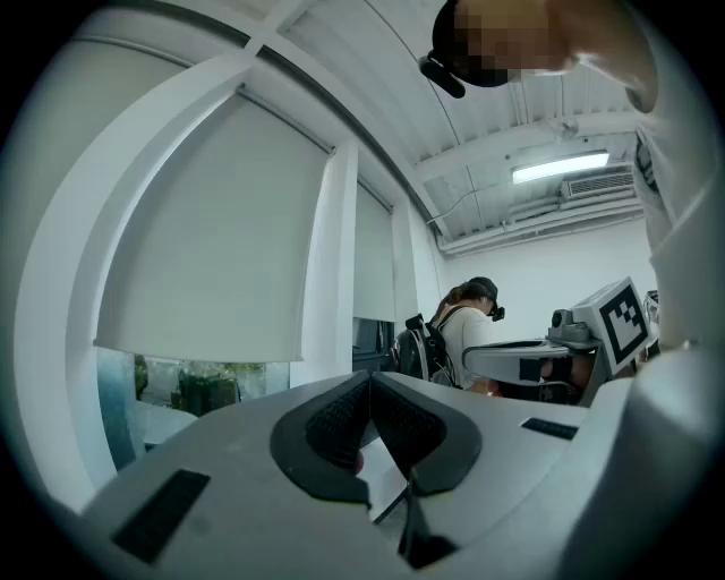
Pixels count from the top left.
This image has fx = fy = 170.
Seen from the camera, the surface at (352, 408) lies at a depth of 3 inches.
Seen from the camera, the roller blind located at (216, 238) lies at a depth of 19 inches.
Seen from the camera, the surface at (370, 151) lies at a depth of 46 inches.
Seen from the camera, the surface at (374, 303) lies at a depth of 46 inches.
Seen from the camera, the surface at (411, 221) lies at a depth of 61 inches.
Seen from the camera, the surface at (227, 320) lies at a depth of 19 inches.
